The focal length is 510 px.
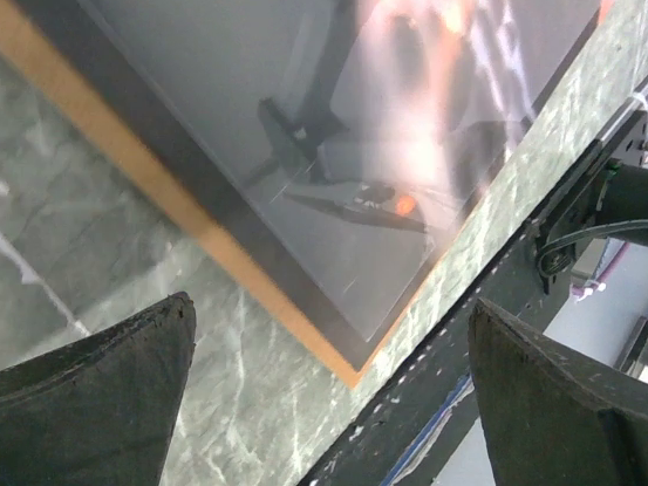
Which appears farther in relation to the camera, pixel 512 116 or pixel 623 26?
pixel 623 26

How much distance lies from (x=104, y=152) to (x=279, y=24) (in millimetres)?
71

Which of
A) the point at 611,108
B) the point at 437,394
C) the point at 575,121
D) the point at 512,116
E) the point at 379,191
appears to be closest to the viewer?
the point at 379,191

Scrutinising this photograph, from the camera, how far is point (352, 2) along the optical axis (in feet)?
0.616

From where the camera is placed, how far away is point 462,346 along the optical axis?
337mm

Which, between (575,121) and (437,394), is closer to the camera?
(437,394)

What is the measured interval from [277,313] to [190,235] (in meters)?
0.055

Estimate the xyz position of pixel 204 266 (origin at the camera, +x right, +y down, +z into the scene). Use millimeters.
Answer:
(-42, 8, 181)

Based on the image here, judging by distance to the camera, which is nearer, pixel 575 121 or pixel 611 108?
pixel 575 121

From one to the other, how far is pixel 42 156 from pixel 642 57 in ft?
1.581

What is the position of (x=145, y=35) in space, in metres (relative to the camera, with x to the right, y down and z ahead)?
(-0.049, -0.058, 0.143)

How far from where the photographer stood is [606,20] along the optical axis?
0.354 m

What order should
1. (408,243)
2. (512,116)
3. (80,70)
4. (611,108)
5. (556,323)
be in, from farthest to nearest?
(556,323)
(611,108)
(512,116)
(408,243)
(80,70)

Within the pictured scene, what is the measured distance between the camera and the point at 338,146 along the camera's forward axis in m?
0.204

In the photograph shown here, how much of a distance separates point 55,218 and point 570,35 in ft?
1.025

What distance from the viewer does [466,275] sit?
316mm

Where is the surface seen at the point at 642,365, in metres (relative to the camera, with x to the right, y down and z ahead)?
(0.542, 0.209, 0.823)

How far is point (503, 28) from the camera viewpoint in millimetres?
258

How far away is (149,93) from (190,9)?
0.089 feet

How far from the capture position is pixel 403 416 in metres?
0.310

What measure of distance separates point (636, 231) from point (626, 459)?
1.268 ft

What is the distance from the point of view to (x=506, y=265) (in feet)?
1.144

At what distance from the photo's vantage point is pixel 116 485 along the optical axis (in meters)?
0.102
